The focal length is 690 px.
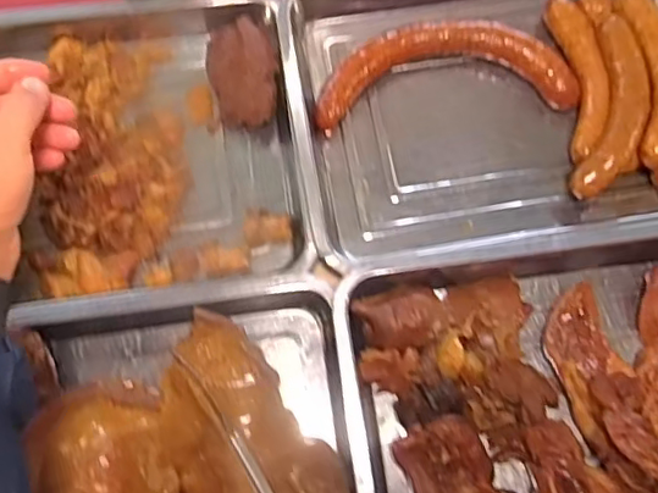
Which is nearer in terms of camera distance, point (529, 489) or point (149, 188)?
point (529, 489)

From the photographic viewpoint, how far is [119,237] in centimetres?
58.3

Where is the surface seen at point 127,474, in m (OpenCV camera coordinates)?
(-0.147, 0.166, 0.515)

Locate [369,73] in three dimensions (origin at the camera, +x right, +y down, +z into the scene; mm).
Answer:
(37, -157, 622)

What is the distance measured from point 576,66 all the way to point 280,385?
39.3cm

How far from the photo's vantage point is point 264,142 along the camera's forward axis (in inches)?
24.77

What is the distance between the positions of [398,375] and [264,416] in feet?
0.359

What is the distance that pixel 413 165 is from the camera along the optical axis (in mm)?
619

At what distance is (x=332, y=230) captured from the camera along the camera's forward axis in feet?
1.950

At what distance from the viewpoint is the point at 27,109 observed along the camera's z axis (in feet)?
1.294

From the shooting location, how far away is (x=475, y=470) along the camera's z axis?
511mm

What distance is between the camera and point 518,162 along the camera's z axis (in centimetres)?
61.6

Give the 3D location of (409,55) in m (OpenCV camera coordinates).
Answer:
(0.074, -0.176, 0.631)

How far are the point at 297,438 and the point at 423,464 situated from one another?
0.098m

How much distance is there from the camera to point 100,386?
0.534 m

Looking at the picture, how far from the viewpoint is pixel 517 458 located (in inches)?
21.16

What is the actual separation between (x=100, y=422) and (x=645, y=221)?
0.478 metres

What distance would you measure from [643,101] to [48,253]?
0.525m

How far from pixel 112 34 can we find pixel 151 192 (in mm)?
176

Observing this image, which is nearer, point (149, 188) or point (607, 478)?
point (607, 478)

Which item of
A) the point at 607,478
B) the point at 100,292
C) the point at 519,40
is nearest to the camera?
the point at 607,478

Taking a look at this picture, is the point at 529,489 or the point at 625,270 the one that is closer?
the point at 529,489

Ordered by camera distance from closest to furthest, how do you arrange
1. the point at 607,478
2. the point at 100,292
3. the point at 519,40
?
the point at 607,478 → the point at 100,292 → the point at 519,40
